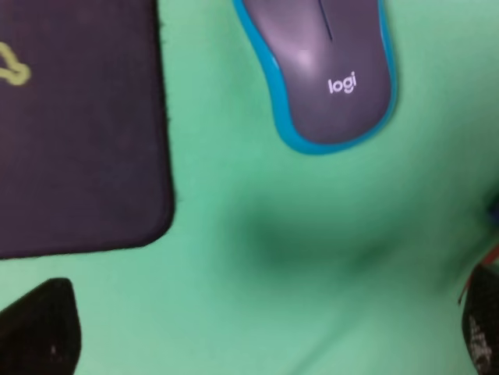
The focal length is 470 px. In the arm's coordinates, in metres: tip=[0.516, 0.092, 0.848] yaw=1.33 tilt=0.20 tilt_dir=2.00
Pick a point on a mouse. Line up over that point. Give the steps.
Mouse: pixel (324, 51)
Going straight down, the gripper lands at: (225, 195)
Error right in the picture ≈ 0.035 m
Error up in the picture ≈ 0.064 m
Picture right, in the arm's axes = (cos(yaw), sin(yaw)) = (cos(1.33), sin(1.33)) = (0.238, 0.971)
Picture up, in the arm's axes = (-sin(yaw), cos(yaw)) = (-0.971, 0.238)
Move = error right × picture right + error up × picture up = 0.035 × (0.238, 0.971) + 0.064 × (-0.971, 0.238) = (-0.054, 0.049) m
New position = tip + move = (0.516, 0.092) + (-0.054, 0.049) = (0.462, 0.141) m
Distance to move = √((-0.054)² + 0.049²) = 0.073 m
Lined up before the move (within 0.02 m)? 0.073 ≥ 0.02, so no
